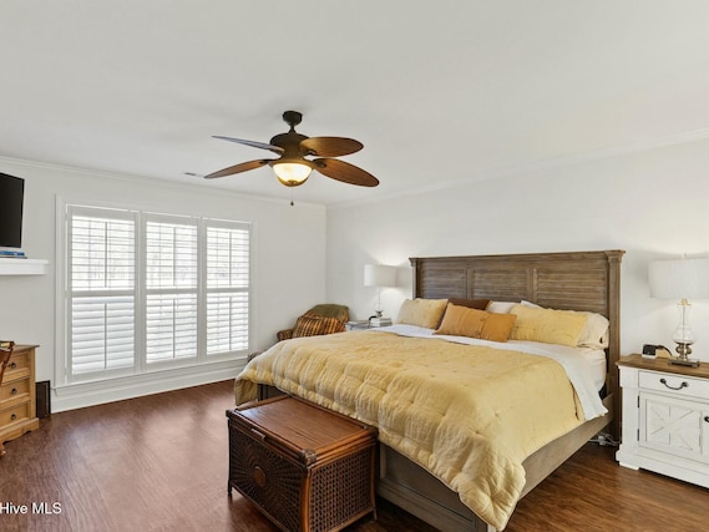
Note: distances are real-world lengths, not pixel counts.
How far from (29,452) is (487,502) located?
345 centimetres

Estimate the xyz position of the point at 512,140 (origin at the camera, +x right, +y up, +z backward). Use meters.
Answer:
(1.31, 1.04, -3.33)

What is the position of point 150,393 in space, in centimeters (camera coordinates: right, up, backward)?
(-240, -149, -466)

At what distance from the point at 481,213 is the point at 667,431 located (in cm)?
251

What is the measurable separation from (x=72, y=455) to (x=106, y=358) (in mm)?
1422

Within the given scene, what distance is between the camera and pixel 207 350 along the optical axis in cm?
512

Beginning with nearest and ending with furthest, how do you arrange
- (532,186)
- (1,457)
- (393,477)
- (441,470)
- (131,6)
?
(131,6)
(441,470)
(393,477)
(1,457)
(532,186)

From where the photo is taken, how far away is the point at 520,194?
4.17m

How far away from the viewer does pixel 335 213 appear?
20.6 feet

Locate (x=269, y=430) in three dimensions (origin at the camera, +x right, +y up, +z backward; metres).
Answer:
(-0.49, -0.95, -2.30)

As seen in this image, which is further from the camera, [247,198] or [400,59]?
[247,198]

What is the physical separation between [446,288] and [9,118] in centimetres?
423

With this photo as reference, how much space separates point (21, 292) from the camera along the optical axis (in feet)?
12.7

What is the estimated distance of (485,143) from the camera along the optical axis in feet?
11.2

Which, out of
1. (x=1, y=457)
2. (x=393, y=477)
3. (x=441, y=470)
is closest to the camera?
(x=441, y=470)

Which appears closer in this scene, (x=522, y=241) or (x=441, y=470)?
(x=441, y=470)

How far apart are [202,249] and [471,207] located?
11.0 ft

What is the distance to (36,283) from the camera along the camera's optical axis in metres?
3.96

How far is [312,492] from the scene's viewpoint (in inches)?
80.9

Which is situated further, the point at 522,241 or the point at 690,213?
the point at 522,241

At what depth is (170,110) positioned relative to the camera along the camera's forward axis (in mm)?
2681

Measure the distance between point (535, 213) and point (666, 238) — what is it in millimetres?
1093

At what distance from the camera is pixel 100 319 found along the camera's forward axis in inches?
170
